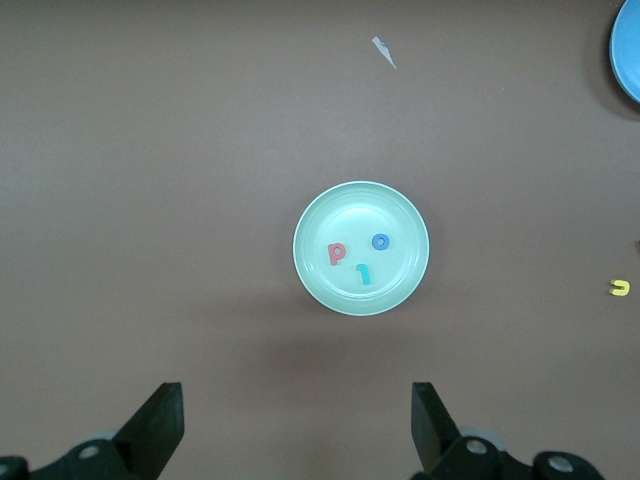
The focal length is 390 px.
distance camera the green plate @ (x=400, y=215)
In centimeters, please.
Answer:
about 57.5 cm
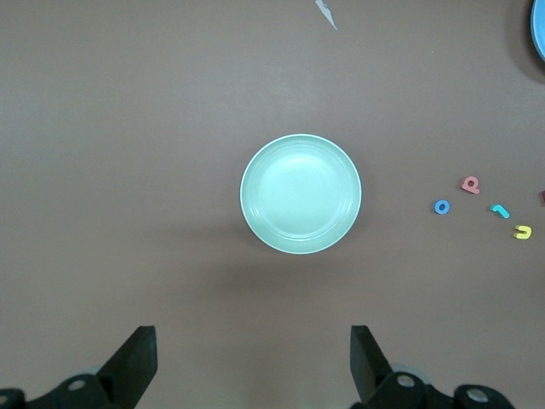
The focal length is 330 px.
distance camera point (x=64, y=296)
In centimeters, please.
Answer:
about 58.8 cm
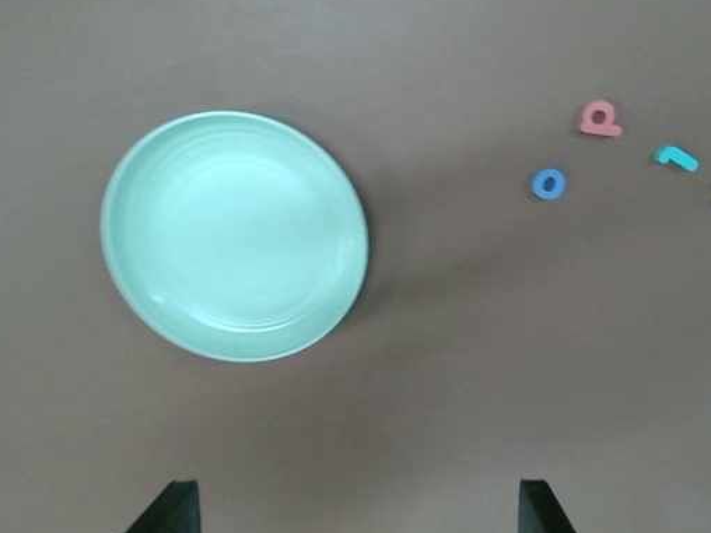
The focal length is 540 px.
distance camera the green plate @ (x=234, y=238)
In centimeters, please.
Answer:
about 44.2 cm
